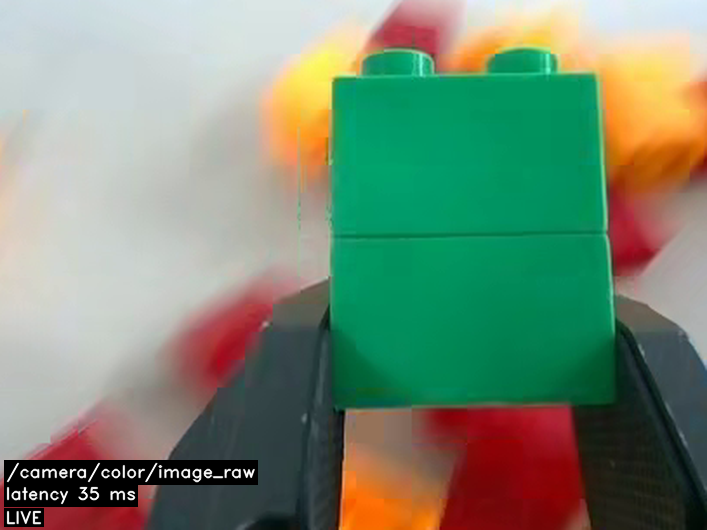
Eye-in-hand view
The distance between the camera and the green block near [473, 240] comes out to 3.2 inches.
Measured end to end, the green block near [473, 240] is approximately 1.3 inches.
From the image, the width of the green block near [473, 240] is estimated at 0.8 inches.
